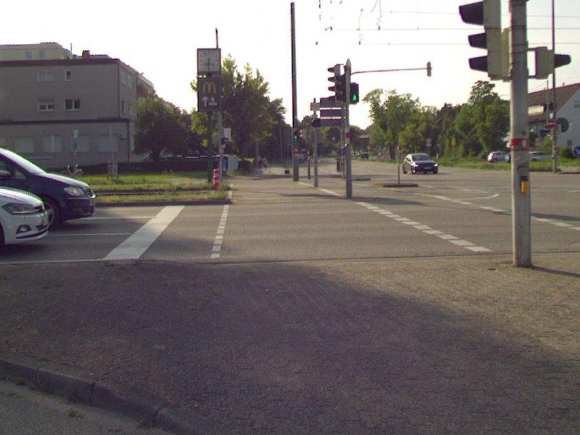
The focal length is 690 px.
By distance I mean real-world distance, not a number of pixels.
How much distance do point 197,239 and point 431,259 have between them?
13.5 feet

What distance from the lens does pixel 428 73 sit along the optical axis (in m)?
42.6

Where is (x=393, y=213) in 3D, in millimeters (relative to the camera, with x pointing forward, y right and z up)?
(15694, 2279, 113)

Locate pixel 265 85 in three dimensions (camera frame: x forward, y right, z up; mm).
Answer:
(61560, -2267, 11685)

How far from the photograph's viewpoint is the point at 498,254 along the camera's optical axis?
9618 millimetres

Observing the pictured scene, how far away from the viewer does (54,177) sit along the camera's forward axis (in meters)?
13.0

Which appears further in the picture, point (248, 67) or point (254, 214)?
point (248, 67)

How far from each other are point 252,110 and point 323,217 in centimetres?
4633

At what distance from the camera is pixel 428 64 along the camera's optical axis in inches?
1676

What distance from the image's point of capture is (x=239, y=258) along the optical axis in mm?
9357

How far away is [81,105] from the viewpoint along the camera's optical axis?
69.2 metres

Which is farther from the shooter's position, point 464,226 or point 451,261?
point 464,226

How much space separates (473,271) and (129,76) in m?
73.9

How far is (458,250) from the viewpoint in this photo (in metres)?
9.94

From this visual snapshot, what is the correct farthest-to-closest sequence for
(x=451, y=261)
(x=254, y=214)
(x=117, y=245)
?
(x=254, y=214)
(x=117, y=245)
(x=451, y=261)

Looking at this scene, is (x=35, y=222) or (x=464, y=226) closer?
(x=35, y=222)

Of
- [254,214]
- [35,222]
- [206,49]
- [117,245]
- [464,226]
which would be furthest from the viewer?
[206,49]

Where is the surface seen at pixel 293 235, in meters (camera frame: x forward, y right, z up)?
(12.04, 0.04, -0.29)

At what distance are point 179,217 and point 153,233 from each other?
3.20 meters

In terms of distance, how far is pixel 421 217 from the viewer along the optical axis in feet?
48.4

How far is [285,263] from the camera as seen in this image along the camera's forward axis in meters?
9.11

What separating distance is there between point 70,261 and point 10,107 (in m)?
66.2

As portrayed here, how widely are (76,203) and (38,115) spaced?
61.6 meters
